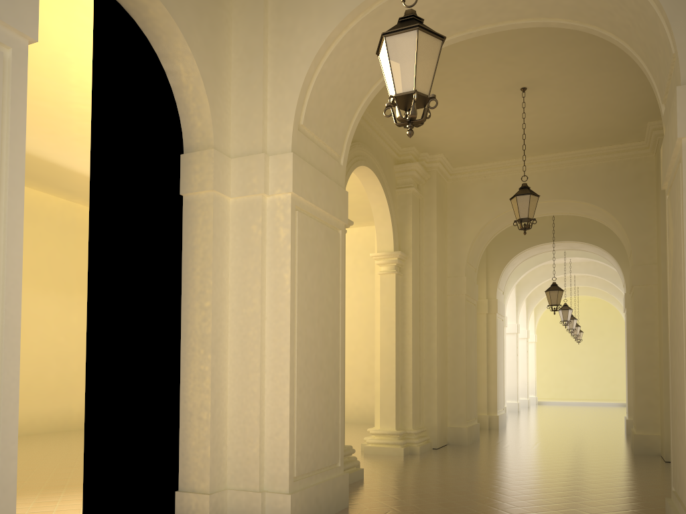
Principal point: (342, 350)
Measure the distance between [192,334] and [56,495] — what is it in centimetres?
362

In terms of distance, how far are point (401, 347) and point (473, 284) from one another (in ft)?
10.6

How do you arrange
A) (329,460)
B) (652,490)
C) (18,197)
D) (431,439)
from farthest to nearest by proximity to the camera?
(431,439), (652,490), (329,460), (18,197)

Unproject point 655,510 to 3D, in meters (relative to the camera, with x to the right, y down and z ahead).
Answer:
(3.84, 1.97, 7.21)

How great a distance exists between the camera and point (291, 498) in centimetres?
603

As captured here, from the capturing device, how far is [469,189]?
14.0 m

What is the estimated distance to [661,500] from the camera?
7798 millimetres

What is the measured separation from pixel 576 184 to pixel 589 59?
4.18m

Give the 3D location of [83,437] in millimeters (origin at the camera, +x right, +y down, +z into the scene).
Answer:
(-6748, 2260, 15249)

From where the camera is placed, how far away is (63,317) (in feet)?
55.4

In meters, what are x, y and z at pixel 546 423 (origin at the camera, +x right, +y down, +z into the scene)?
(7.02, 2.52, 20.25)

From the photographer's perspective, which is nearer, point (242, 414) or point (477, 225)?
point (242, 414)

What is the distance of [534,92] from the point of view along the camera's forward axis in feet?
33.6

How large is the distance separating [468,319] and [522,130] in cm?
446

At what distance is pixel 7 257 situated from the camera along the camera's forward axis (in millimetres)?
3234

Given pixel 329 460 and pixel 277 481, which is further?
pixel 329 460

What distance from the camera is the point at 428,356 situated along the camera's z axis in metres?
13.2

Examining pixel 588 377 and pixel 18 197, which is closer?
pixel 18 197

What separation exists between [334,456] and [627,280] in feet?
42.5

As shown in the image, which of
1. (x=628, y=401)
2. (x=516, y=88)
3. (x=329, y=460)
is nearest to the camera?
(x=329, y=460)

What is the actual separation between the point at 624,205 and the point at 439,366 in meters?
5.26

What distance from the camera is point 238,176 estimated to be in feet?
20.7

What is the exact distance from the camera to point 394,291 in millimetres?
12444
